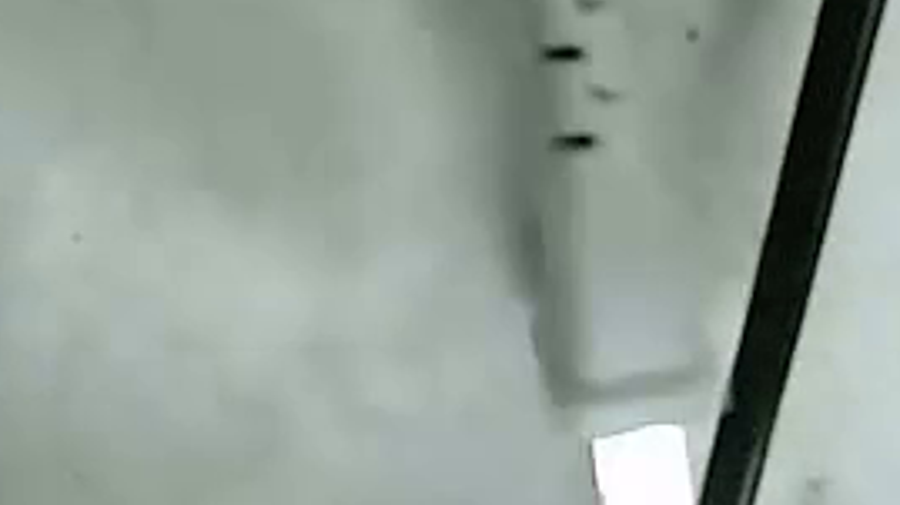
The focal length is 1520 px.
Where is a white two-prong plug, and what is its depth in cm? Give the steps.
Position in the image: (617, 289)
Edge pixels: (542, 270), (681, 248)
Size in pixels = sqrt((681 - 542)**2 + (270 - 248)**2) = 141 px
True size ~ 1.4 cm
Depth = focal length * true size / size in pixels = 1520 * 1.4 / 141 = 15.1 cm
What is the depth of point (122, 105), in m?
0.14
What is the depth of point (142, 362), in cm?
15.6
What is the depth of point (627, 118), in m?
0.14
